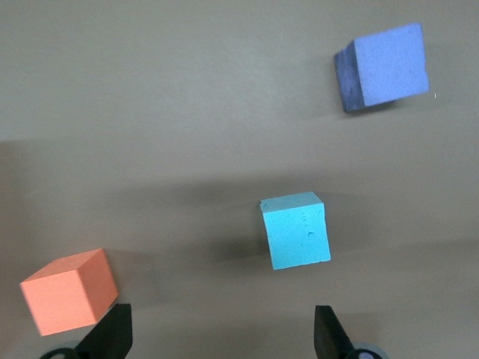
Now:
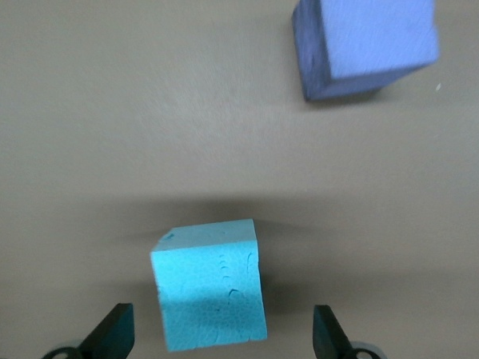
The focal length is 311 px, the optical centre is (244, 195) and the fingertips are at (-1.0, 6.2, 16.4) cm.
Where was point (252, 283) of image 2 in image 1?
[321, 228]
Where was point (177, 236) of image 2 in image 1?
[269, 204]
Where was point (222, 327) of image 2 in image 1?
[304, 254]
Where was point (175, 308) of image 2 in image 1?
[277, 244]
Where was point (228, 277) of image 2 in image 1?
[307, 225]
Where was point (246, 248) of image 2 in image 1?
[317, 208]
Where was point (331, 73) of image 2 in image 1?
[364, 103]
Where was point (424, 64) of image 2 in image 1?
[420, 93]
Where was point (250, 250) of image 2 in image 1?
[320, 209]
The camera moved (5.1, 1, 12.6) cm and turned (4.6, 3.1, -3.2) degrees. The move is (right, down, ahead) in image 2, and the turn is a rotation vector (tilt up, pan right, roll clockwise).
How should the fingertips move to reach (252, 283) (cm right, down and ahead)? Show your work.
Match in image 1: (321, 228)
Lens distortion: small
Without the rotation = (321, 228) rotated by (-4.6, -3.1, 3.2) degrees = (302, 257)
Shift in x = 302 − 252 = 50 px
Pixels from centre = 302 − 244 = 58 px
Depth = (focal length × move right − pixels from centre × move ahead) / shift = (311 × 5.1 − 58 × 12.6) / 50 = (1586.1 − 730.8) / 50 = 855.3 / 50 = 17.1 cm
Right of the camera = (x − centre x) × depth / focal length = (252 − 244) × 17.1 / 311 = 0.4 cm
Down from the camera = (y − centre y) × depth / focal length = (283 − 195) × 17.1 / 311 = 4.8 cm
From the fingertips = (right, down, depth) − fingertips = (0.4, 4.8, 17.1) − (-1.0, 6.2, 16.4) = (1.4, -1.4, 0.7) cm
Is that point where the fingertips would close? maybe
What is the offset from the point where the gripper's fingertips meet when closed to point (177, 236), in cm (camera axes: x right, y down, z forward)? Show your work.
Match in image 1: (269, 204)
Lens distortion: small
Without the rotation = (269, 204) rotated by (-4.6, -3.1, 3.2) degrees = (251, 230)
Shift in x = 251 − 177 = 74 px
Pixels from centre = 251 − 244 = 7 px
Depth = (focal length × move right − pixels from centre × move ahead) / shift = (311 × 5.1 − 7 × 12.6) / 74 = (1586.1 − 88.2) / 74 = 1497.9 / 74 = 20.2 cm
Right of the camera = (x − centre x) × depth / focal length = (177 − 244) × 20.2 / 311 = -4.4 cm
Down from the camera = (y − centre y) × depth / focal length = (236 − 195) × 20.2 / 311 = 2.7 cm
From the fingertips = (right, down, depth) − fingertips = (-4.4, 2.7, 20.2) − (-1.0, 6.2, 16.4) = (-3.4, -3.5, 3.8) cm
Is that point where the fingertips would close? no
